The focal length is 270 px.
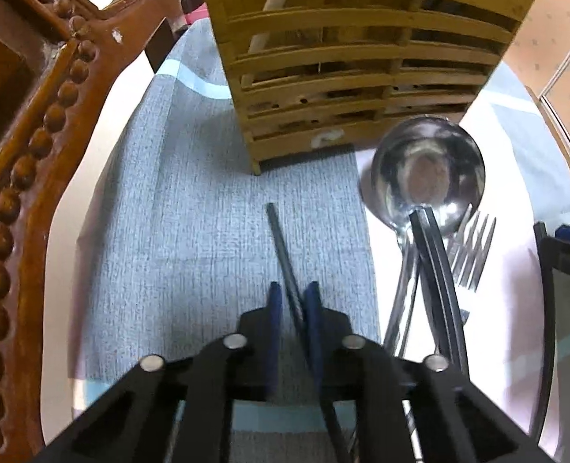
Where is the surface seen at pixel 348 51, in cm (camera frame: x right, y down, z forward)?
(2.3, -6.7, 8.3)

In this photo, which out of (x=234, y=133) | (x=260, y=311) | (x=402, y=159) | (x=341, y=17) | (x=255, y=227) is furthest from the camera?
(x=234, y=133)

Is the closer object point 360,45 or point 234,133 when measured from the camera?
point 360,45

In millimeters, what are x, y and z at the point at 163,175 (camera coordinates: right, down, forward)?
(-73, -33, 149)

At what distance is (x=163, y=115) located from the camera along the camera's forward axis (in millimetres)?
152

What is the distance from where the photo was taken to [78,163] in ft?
0.297

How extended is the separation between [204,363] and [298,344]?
0.063 metres

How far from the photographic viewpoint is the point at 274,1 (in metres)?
0.059

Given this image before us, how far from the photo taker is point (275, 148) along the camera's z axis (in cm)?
13.4

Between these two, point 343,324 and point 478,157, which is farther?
point 478,157

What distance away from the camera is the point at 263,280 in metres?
0.132

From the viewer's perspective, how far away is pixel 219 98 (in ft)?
0.581

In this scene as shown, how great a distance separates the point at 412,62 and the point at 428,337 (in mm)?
132

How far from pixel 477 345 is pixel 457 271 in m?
0.045

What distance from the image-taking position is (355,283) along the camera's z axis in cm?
12.9

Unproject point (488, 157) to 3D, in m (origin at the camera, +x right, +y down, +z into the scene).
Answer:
(0.143, -0.051, 0.147)

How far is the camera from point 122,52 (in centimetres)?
10.4

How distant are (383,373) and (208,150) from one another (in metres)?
0.151

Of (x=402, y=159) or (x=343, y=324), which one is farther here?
(x=402, y=159)

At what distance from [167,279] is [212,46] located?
0.626ft

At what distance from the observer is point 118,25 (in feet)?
0.308

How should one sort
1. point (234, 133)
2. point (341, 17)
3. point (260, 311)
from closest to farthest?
1. point (341, 17)
2. point (260, 311)
3. point (234, 133)

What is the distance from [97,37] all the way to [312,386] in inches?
7.93
